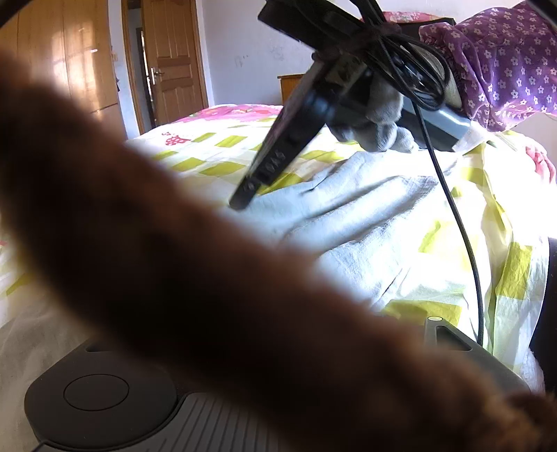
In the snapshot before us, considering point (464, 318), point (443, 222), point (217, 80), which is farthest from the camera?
point (217, 80)

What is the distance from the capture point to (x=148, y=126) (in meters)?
2.344

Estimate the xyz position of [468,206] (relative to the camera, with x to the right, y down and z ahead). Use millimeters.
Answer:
(201, -38, 226)

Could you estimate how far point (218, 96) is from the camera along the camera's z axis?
2680 mm

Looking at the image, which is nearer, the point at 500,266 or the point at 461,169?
the point at 500,266

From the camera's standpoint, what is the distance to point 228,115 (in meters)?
0.882

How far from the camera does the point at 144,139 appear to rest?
2.385 feet

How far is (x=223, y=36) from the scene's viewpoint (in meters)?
2.142

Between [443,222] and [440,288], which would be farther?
[443,222]

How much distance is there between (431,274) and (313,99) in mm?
148

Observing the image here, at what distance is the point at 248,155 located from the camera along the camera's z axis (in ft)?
1.368

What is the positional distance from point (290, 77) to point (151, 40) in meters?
1.623

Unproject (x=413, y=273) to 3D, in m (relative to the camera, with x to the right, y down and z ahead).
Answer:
(0.099, 0.024, 0.176)

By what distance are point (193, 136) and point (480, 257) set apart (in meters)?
0.632

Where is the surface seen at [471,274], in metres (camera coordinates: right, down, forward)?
(0.147, 0.026, 0.161)

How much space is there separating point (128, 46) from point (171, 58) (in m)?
0.518

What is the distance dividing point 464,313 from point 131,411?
0.586 feet

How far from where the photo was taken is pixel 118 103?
64.54 inches

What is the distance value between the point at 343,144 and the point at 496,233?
30.6 cm

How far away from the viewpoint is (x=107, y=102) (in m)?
1.545

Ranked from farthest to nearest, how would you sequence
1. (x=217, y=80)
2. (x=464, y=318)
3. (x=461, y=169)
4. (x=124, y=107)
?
(x=217, y=80) → (x=124, y=107) → (x=461, y=169) → (x=464, y=318)

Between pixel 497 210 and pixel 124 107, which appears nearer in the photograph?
pixel 497 210

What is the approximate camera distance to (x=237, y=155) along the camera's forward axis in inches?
16.88
